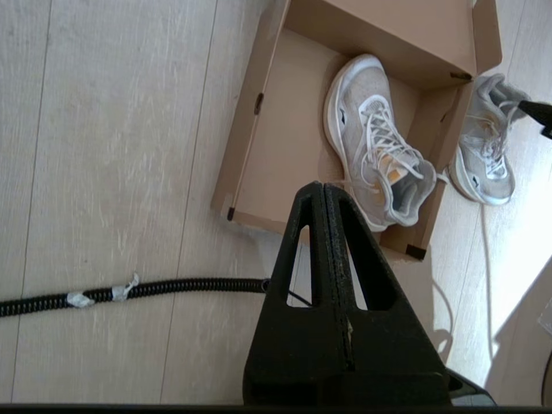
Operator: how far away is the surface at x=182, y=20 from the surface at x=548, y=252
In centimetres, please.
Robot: 95.4
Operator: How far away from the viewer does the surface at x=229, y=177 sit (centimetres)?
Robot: 52.7
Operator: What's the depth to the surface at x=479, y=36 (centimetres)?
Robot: 59.8
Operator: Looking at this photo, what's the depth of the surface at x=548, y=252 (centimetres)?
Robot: 89.4
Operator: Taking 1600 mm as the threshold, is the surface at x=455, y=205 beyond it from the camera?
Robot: No.
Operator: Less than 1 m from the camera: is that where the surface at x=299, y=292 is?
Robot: Yes.
